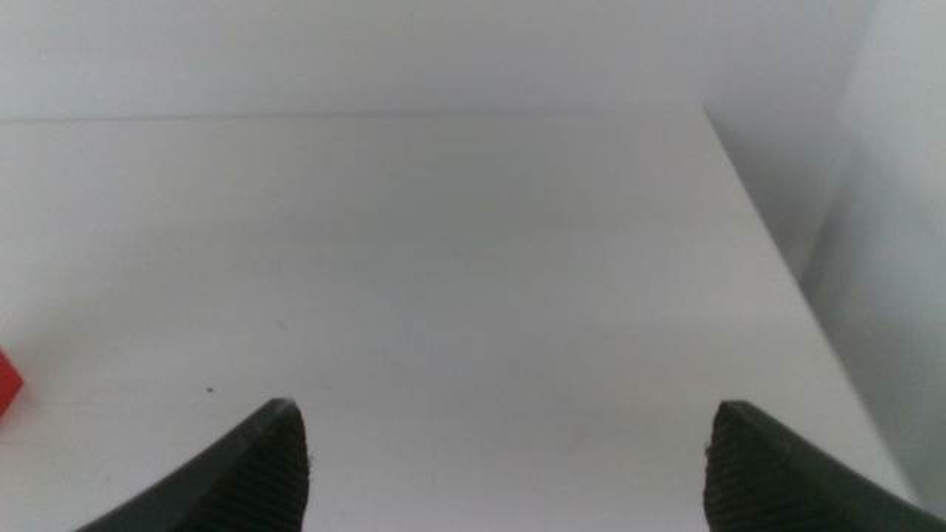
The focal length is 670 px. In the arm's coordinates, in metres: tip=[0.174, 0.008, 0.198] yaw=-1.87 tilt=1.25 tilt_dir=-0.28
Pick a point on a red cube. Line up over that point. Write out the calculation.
Red cube: pixel (8, 387)
Spot straight below the gripper: below the image
Gap right in the image ≈ -0.282 m
Gap up in the image ≈ 0.179 m
Image right, in the arm's axes = (cos(yaw), sin(yaw)) = (cos(-1.87), sin(-1.87)) = (-0.295, -0.956)
Image up, in the arm's axes = (-sin(yaw), cos(yaw)) = (0.956, -0.295)
Move = gap right × image right + gap up × image up = -0.282 × (-0.295, -0.956) + 0.179 × (0.956, -0.295) = (0.254, 0.217) m
New position = tip + move = (0.174, 0.008) + (0.254, 0.217) = (0.428, 0.225) m
Length of the move = √(0.254² + 0.217²) = 0.334 m
Lined up before the move (within 0.02 m)? 0.334 ≥ 0.02, so no
